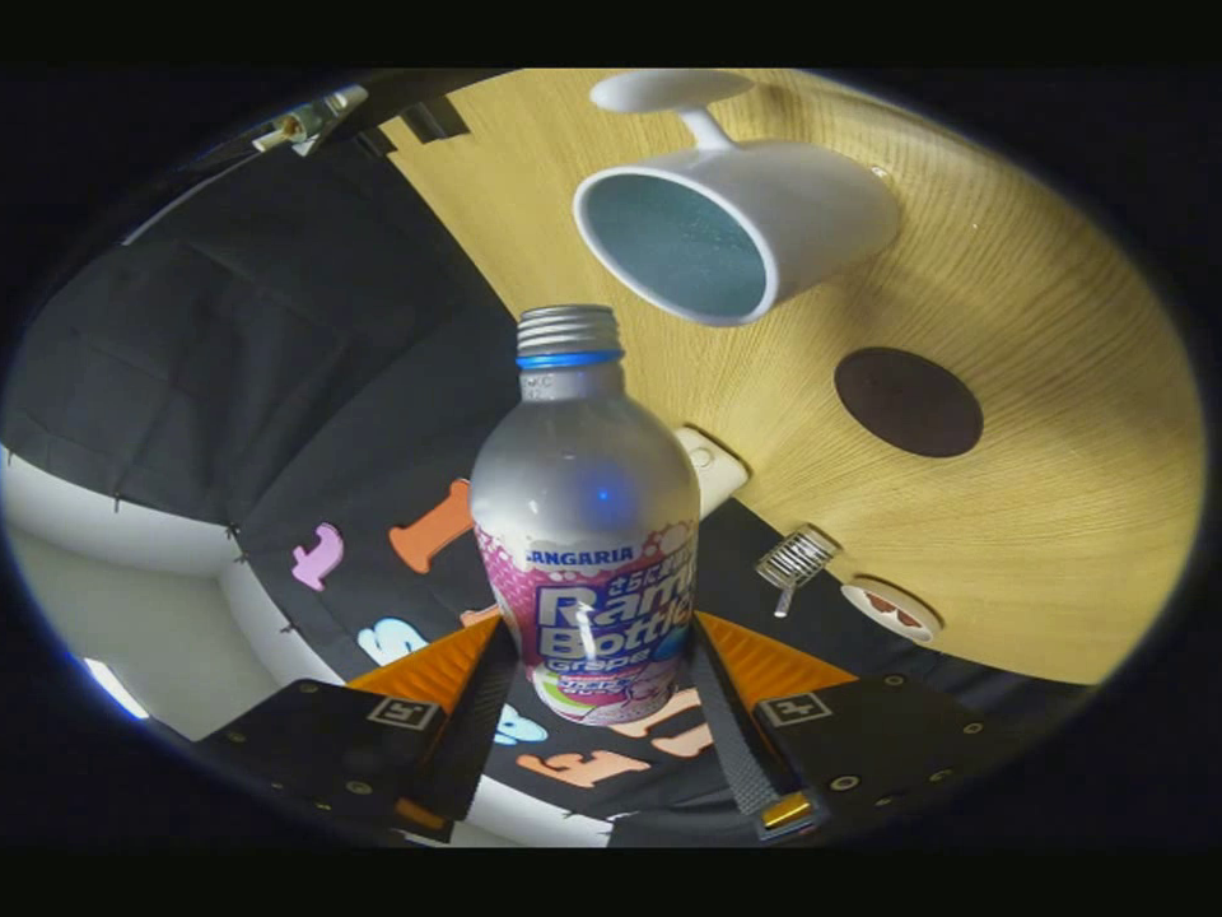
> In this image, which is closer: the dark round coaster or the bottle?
bottle
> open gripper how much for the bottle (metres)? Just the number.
0.055
